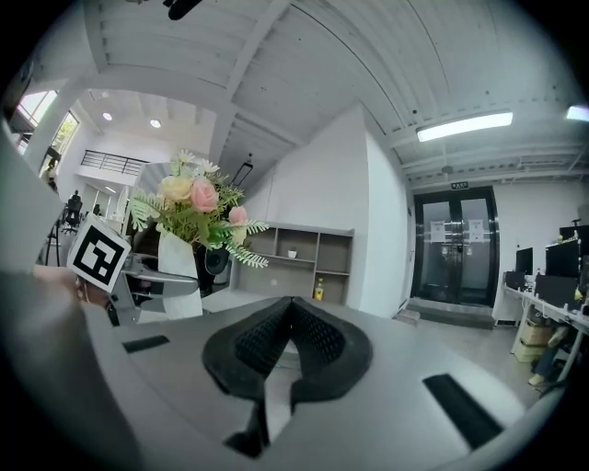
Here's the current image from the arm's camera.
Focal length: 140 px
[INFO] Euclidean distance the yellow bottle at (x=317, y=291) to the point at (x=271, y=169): 2625 mm.
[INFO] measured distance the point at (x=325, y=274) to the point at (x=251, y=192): 3194 mm.
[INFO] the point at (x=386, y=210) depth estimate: 1310 mm.
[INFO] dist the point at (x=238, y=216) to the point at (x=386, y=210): 1543 mm.
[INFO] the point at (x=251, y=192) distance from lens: 3543 mm.
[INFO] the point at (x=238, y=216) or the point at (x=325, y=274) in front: The point at (x=238, y=216).
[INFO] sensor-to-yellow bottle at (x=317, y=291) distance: 1001 mm.
